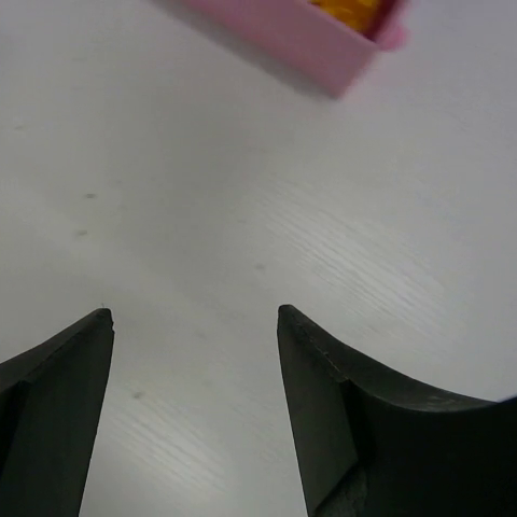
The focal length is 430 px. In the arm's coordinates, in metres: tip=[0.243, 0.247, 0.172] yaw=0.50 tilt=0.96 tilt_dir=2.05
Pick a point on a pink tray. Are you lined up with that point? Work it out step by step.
Pink tray: pixel (292, 29)
Where the gripper would land, going straight down: (199, 308)
Offset right in the image ≈ 0.059 m
Offset up in the image ≈ 0.171 m
Image right, in the arm's axes = (cos(yaw), sin(yaw)) = (cos(0.50), sin(0.50)) = (0.878, 0.479)
Image up, in the arm's axes = (-sin(yaw), cos(yaw)) = (-0.479, 0.878)
Move = offset right × image right + offset up × image up = 0.059 × (0.878, 0.479) + 0.171 × (-0.479, 0.878) = (-0.030, 0.178) m
Goal = tip + move = (0.243, 0.247) + (-0.030, 0.178) = (0.213, 0.425) m
Length of the move = √((-0.030)² + 0.178²) = 0.181 m
Lined up (within 0.02 m)? 0.181 ≥ 0.02, so no
